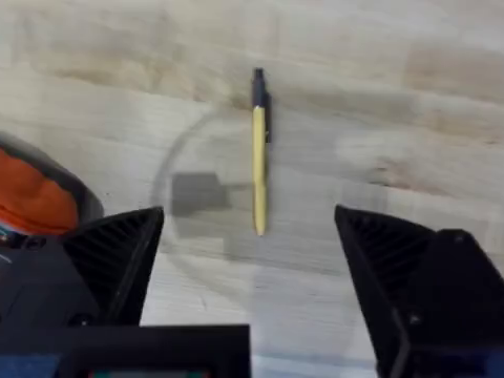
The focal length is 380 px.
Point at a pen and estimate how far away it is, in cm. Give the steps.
Position in the image: (259, 158)
Edge pixels: (261, 68), (261, 234)
Size in pixels = 234 - 68 = 166 px
True size ≈ 14.5 cm
Distance from the camera = focal length × true size / size in pixels = 380 × 14.5 / 166 = 33.2 cm
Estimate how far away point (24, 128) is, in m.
0.329
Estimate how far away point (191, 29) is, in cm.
32.9
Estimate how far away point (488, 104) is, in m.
0.350
